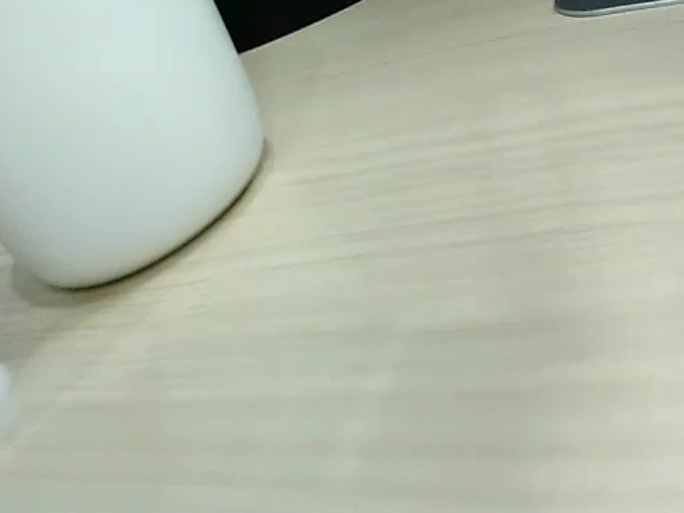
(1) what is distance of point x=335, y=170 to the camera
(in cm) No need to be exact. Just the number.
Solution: 20
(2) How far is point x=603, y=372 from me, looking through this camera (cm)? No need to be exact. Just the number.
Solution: 11
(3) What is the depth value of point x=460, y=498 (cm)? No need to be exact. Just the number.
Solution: 10
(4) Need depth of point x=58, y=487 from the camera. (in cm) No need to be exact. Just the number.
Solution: 14
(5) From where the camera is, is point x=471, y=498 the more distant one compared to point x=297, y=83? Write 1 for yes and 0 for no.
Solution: 0
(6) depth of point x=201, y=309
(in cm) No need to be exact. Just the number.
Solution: 17
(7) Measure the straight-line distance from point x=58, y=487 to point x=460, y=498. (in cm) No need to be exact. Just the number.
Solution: 8
